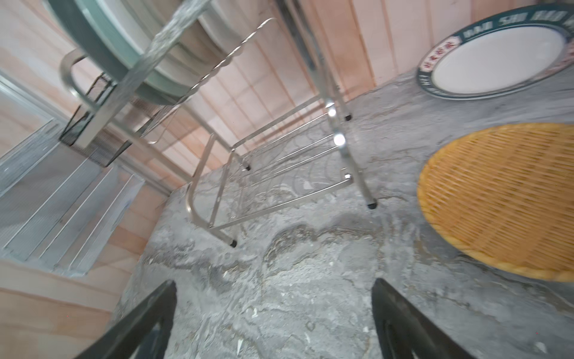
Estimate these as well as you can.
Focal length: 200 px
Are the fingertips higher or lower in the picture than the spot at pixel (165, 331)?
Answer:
higher
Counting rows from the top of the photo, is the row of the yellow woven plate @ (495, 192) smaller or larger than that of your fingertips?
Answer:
smaller
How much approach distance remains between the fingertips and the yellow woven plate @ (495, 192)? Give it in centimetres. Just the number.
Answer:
15.2
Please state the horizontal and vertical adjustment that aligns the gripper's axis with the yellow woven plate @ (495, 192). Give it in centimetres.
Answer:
right 26.9 / down 3.8
